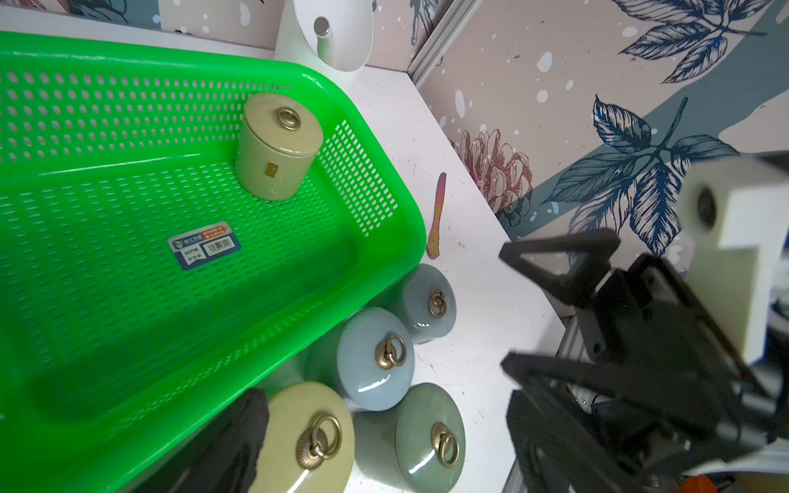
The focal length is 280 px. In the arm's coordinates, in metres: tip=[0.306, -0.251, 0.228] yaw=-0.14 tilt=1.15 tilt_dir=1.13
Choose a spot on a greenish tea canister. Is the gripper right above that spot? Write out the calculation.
Greenish tea canister: pixel (409, 438)
Going straight down, the gripper lands at: (284, 418)
Gap right in the image ≈ 0.105 m
Gap up in the image ≈ -0.009 m
Image right, in the arm's axes = (cos(yaw), sin(yaw)) = (cos(-0.14), sin(-0.14)) = (0.990, -0.140)
Image up, in the arm's axes = (-sin(yaw), cos(yaw)) = (0.140, 0.990)
Move = gap right × image right + gap up × image up = 0.105 × (0.990, -0.140) + (-0.009) × (0.140, 0.990) = (0.103, -0.024) m
Target = tip + move = (0.306, -0.251) + (0.103, -0.024) = (0.409, -0.275) m
Distance to move = √(0.103² + (-0.024)²) = 0.106 m
Lined up (within 0.02 m)? 0.106 ≥ 0.02, so no
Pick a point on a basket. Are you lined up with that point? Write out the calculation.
Basket: pixel (135, 341)
Going straight down, the gripper lands at: (284, 418)
Gap right in the image ≈ -0.105 m
Gap up in the image ≈ 0.051 m
Image right, in the arm's axes = (cos(yaw), sin(yaw)) = (cos(-0.14), sin(-0.14)) = (0.990, -0.140)
Image up, in the arm's axes = (-sin(yaw), cos(yaw)) = (0.140, 0.990)
Move = gap right × image right + gap up × image up = -0.105 × (0.990, -0.140) + 0.051 × (0.140, 0.990) = (-0.097, 0.065) m
Target = tip + move = (0.306, -0.251) + (-0.097, 0.065) = (0.209, -0.186) m
Distance to move = √((-0.097)² + 0.065²) = 0.117 m
Lined up (within 0.02 m)? 0.117 ≥ 0.02, so no
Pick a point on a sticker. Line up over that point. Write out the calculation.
Sticker: pixel (206, 243)
Going straight down, the gripper lands at: (284, 418)
Gap right in the image ≈ -0.085 m
Gap up in the image ≈ 0.146 m
Image right, in the arm's axes = (cos(yaw), sin(yaw)) = (cos(-0.14), sin(-0.14)) = (0.990, -0.140)
Image up, in the arm's axes = (-sin(yaw), cos(yaw)) = (0.140, 0.990)
Move = gap right × image right + gap up × image up = -0.085 × (0.990, -0.140) + 0.146 × (0.140, 0.990) = (-0.064, 0.156) m
Target = tip + move = (0.306, -0.251) + (-0.064, 0.156) = (0.242, -0.095) m
Distance to move = √((-0.064)² + 0.156²) = 0.169 m
Lined up before moving (within 0.02 m)? 0.169 ≥ 0.02, so no
